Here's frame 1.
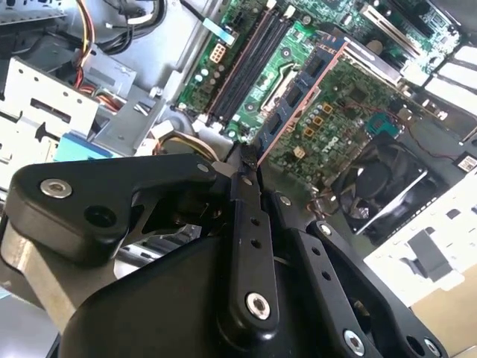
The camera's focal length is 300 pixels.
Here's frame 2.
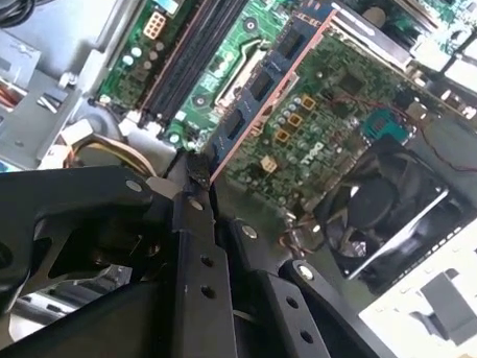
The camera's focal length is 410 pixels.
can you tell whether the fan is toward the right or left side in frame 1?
Right
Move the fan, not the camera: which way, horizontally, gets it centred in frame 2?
Left
